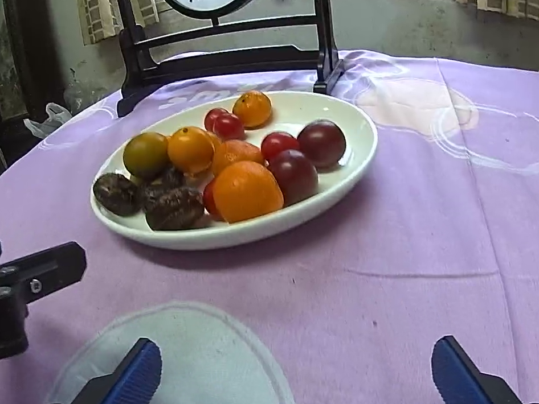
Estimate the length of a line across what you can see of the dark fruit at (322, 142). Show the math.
Real size ≈ 3.8 cm
Endpoints: (306, 125), (339, 159)
Size in pixels = sqrt((339 - 306)^2 + (159 - 125)^2) = 47 px
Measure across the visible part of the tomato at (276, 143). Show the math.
Real size ≈ 2.9 cm
Endpoints: (261, 150), (295, 137)
Size in pixels = sqrt((295 - 261)^2 + (150 - 137)^2) = 36 px
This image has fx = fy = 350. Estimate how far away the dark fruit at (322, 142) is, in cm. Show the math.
Distance = focal length * real size / size in pixels = 350 * 3.8 / 47 = 28.3 cm
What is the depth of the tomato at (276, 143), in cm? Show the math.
Distance = focal length * real size / size in pixels = 350 * 2.9 / 36 = 28.2 cm
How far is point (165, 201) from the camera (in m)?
0.216
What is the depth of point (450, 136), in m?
0.321
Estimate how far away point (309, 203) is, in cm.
21.0
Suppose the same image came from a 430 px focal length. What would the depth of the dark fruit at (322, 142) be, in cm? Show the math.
Distance = focal length * real size / size in pixels = 430 * 3.8 / 47 = 34.8 cm
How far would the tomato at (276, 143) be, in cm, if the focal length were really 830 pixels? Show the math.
Distance = focal length * real size / size in pixels = 830 * 2.9 / 36 = 66.9 cm
